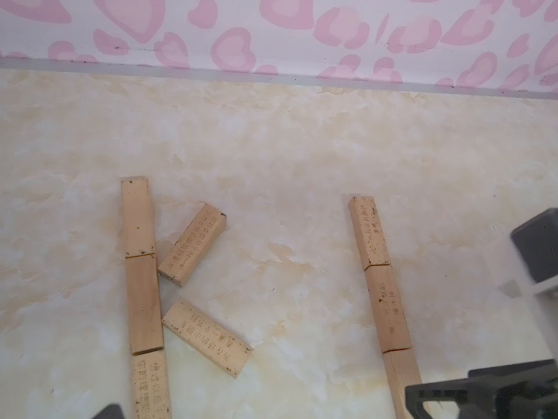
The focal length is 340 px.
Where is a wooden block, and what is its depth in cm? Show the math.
Position in the image: (195, 328)
Endpoints: (170, 308), (244, 364)
Size in the image = sqrt((244 - 170)**2 + (364 - 308)**2) = 93 px
Real size ~ 7.4 cm
Depth = focal length * real size / size in the image = 340 * 7.4 / 93 = 27.1 cm
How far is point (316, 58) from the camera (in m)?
0.47
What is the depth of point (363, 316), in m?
0.32
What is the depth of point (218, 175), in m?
0.36
